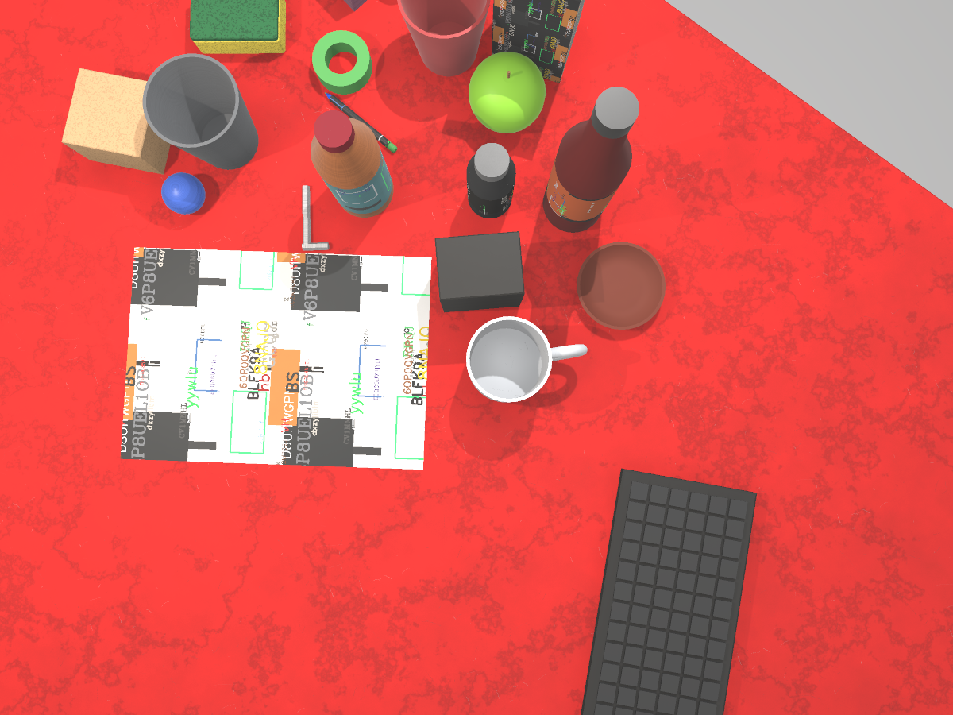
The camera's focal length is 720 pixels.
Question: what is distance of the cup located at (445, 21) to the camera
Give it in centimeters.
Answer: 72.8 cm.

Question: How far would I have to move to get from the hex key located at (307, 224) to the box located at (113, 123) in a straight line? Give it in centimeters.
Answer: 19.8 cm.

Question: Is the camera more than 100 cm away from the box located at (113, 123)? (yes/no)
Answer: No.

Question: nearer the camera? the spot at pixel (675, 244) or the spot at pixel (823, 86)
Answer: The spot at pixel (675, 244).

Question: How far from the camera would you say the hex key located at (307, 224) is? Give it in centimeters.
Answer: 71.2 cm.

